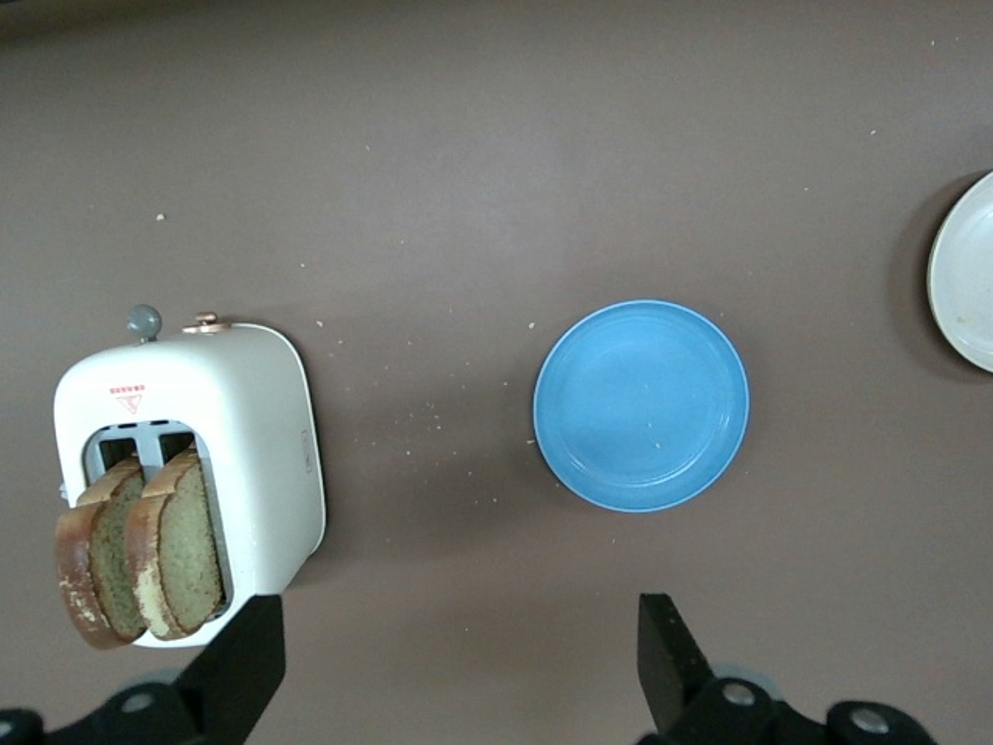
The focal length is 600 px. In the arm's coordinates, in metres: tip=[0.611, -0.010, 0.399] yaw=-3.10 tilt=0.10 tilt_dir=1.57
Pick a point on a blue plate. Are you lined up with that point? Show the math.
Blue plate: pixel (643, 384)
Spot straight below the gripper: (492, 363)
Gap right in the picture: about 0.141 m
Gap up in the picture: about -0.022 m
Picture right, in the arm's axes = (cos(yaw), sin(yaw)) = (cos(-3.10), sin(-3.10)) = (-0.999, -0.042)
Picture up, in the arm's axes = (-sin(yaw), cos(yaw)) = (0.042, -0.999)
Move = gap right * picture right + gap up * picture up = 0.141 * (-0.999, -0.042) + (-0.022) * (0.042, -0.999) = (-0.142, 0.016) m
Target = tip + move = (0.611, -0.010) + (-0.142, 0.016) = (0.469, 0.006) m
Distance to move = sqrt((-0.142)^2 + 0.016^2) = 0.143 m
Lined up (within 0.02 m)? 0.143 >= 0.02, so no
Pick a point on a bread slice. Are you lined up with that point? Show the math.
Bread slice: pixel (90, 562)
Spot straight below the gripper: (492, 363)
Gap right in the picture: about -0.236 m
Gap up in the picture: about -0.078 m
Picture right, in the arm's axes = (cos(yaw), sin(yaw)) = (cos(-3.10), sin(-3.10)) = (-0.999, -0.042)
Picture up, in the arm's axes = (-sin(yaw), cos(yaw)) = (0.042, -0.999)
Move = gap right * picture right + gap up * picture up = -0.236 * (-0.999, -0.042) + (-0.078) * (0.042, -0.999) = (0.232, 0.088) m
Target = tip + move = (0.611, -0.010) + (0.232, 0.088) = (0.843, 0.078) m
Distance to move = sqrt(0.232^2 + 0.088^2) = 0.248 m
Lined up (within 0.02 m)? 0.248 >= 0.02, so no
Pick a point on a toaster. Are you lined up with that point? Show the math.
Toaster: pixel (219, 387)
Spot straight below the gripper: (492, 363)
Gap right in the picture: about -0.182 m
Gap up in the picture: about 0.013 m (measured parallel to the ground, though from here the point appears below the landing spot)
Picture right, in the arm's axes = (cos(yaw), sin(yaw)) = (cos(-3.10), sin(-3.10)) = (-0.999, -0.042)
Picture up, in the arm's axes = (-sin(yaw), cos(yaw)) = (0.042, -0.999)
Move = gap right * picture right + gap up * picture up = -0.182 * (-0.999, -0.042) + 0.013 * (0.042, -0.999) = (0.182, -0.005) m
Target = tip + move = (0.611, -0.010) + (0.182, -0.005) = (0.793, -0.015) m
Distance to move = sqrt(0.182^2 + (-0.005)^2) = 0.182 m
Lined up (within 0.02 m)? 0.182 >= 0.02, so no
